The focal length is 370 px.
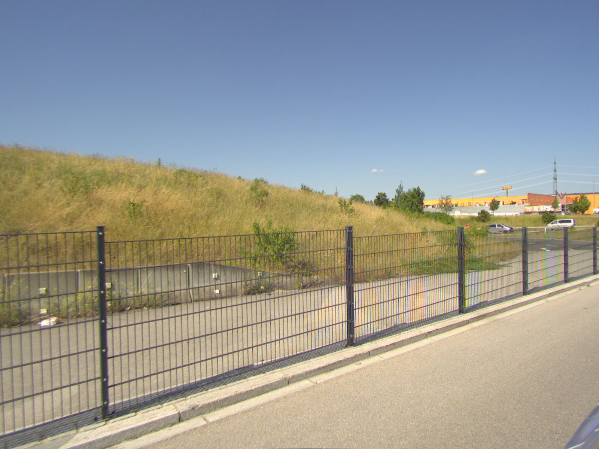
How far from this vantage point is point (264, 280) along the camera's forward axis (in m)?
9.07

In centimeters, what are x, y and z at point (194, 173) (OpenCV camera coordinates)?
(-716, -336, 2580)

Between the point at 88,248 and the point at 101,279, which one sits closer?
the point at 101,279

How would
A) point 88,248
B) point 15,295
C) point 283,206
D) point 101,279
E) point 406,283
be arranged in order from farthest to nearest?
point 283,206, point 88,248, point 406,283, point 101,279, point 15,295

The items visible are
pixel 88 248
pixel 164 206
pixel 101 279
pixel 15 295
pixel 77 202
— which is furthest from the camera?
pixel 164 206

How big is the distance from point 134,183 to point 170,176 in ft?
15.4

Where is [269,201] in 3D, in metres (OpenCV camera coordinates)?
(-1.67, -1.24, 20.89)

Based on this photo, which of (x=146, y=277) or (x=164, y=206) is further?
(x=164, y=206)

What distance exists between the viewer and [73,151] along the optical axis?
2081cm

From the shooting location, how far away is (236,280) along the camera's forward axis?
8.70 m

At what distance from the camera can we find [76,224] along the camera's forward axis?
37.8ft

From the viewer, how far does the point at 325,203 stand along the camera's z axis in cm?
2483

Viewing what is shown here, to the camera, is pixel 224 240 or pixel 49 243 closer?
pixel 49 243

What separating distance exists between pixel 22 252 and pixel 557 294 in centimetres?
1268

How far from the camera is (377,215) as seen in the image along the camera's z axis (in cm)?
2387

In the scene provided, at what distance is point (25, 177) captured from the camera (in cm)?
1475

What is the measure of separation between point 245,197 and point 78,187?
9.17 metres

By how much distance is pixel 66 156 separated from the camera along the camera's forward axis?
70.7 feet

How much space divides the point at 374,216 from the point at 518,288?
12894 millimetres

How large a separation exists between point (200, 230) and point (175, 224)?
1334 mm

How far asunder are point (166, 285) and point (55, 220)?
631cm

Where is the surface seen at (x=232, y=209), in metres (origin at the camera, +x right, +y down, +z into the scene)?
(-3.20, -0.69, 17.96)

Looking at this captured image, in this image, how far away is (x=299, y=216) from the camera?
19103mm
